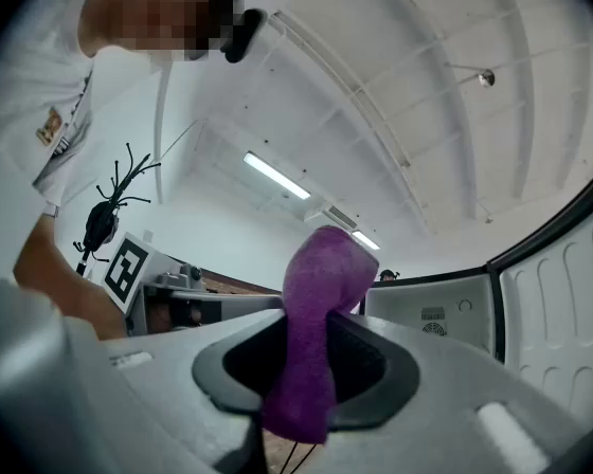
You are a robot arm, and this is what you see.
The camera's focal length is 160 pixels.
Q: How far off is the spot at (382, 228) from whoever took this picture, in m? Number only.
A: 4.18
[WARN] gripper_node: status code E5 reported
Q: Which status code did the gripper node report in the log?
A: The gripper node reported status code E5.
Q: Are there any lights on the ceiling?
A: Yes, there are bright, long lights on the ceiling.
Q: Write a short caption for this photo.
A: Purple object held in a gripper
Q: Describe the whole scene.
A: A wide-angle view from a gripper shows its grey and black jaws around a purple object with a rounded top. A person in a white shirt is at the left, near a black-and-white square marker and a black device with many thin branches. Behind them are white walls and a pale ceiling with long lights, and a light-coloured bin or case stands at the right.
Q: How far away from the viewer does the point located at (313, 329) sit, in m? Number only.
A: 0.10
